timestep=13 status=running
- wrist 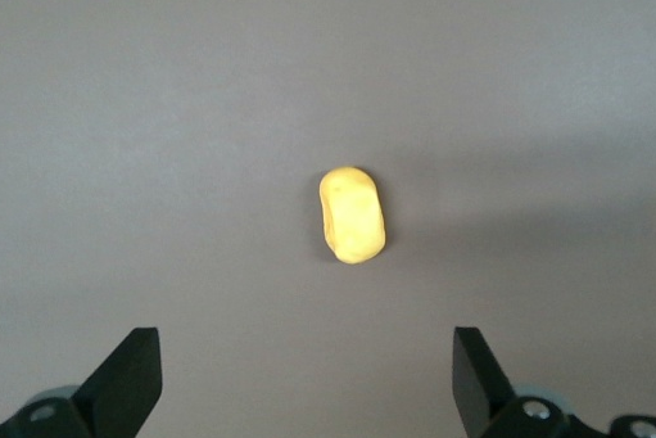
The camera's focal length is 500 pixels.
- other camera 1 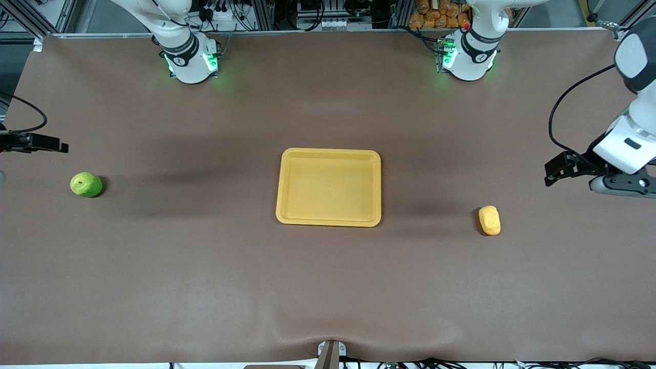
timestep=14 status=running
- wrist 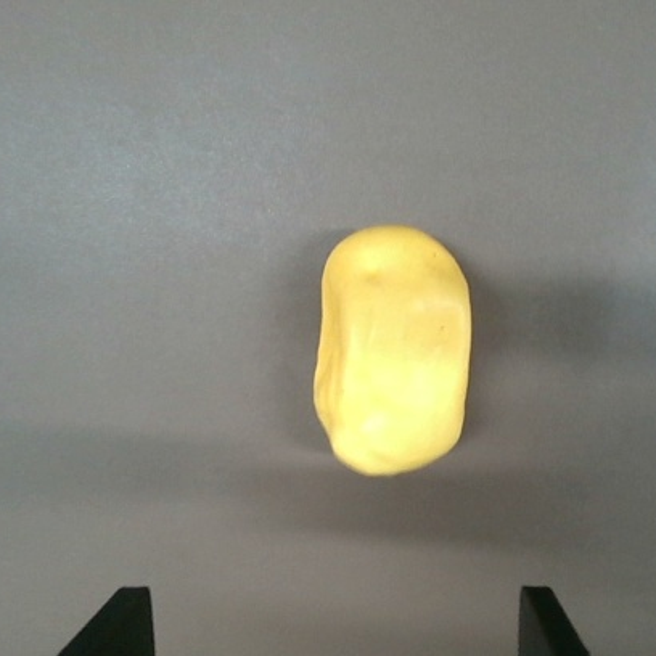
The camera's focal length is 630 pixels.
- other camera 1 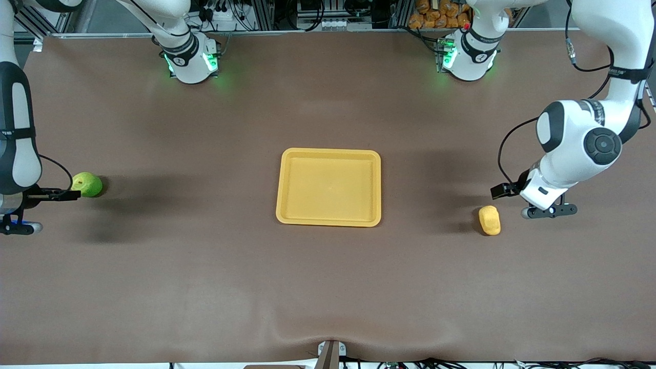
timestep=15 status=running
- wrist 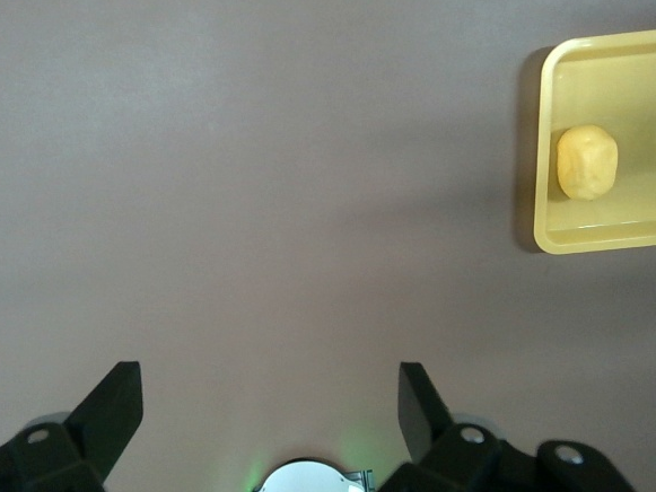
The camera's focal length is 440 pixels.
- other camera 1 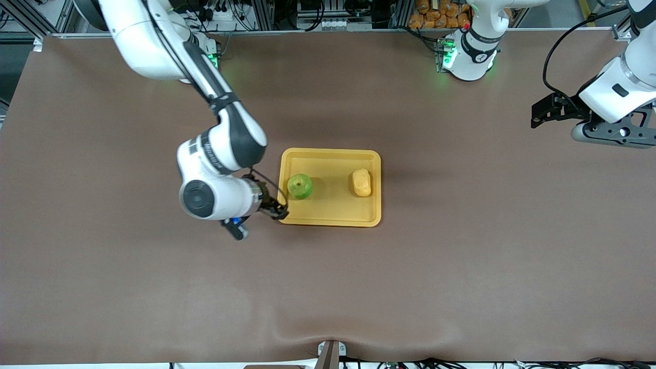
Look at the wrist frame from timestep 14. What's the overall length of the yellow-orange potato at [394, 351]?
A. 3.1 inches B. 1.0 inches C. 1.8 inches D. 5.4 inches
A
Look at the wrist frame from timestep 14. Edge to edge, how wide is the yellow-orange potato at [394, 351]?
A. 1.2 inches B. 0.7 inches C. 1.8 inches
C
